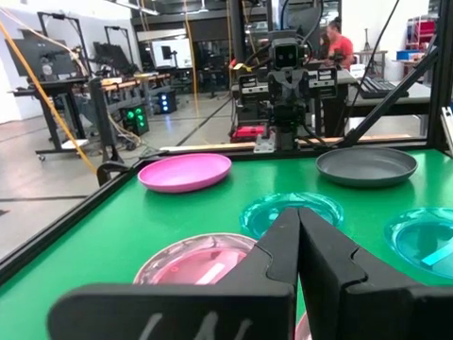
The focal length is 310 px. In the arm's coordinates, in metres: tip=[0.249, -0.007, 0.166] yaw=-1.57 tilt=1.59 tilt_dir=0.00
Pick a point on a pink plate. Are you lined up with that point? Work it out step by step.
Pink plate: at (195, 262)
Spot straight below the gripper: below the picture
Gap right in the picture: about -0.120 m
Gap up in the picture: about 0.232 m
Picture right, in the arm's axes = (cos(yaw), sin(yaw)) = (cos(-1.57), sin(-1.57)) = (0.001, -1.000)
Picture up, in the arm's axes = (-sin(yaw), cos(yaw)) = (1.000, 0.001)
Move = gap right * picture right + gap up * picture up = -0.120 * (0.001, -1.000) + 0.232 * (1.000, 0.001) = (0.232, 0.120) m
New position = tip + move = (0.249, -0.007) + (0.232, 0.120) = (0.481, 0.113) m
Length of the move = sqrt(0.232^2 + 0.120^2) = 0.261 m
Lined up (within 0.02 m)? 0.261 >= 0.02, so no
